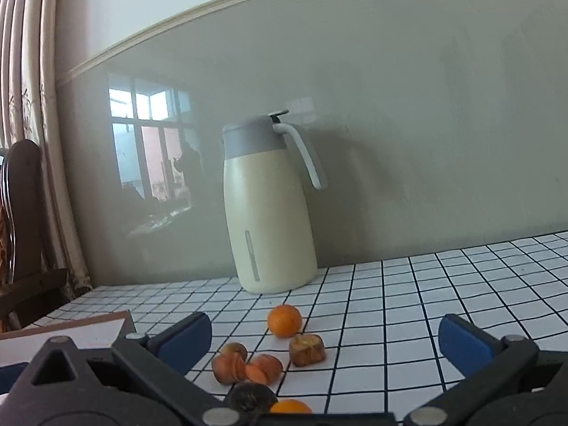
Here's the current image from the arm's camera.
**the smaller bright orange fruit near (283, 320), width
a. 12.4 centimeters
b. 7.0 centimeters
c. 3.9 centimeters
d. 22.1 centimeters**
c. 3.9 centimeters

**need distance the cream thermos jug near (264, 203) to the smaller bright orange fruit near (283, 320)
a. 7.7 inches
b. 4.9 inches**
a. 7.7 inches

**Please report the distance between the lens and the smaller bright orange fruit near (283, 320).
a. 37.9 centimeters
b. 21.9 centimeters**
a. 37.9 centimeters

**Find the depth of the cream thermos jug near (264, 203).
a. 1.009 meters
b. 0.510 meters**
b. 0.510 meters

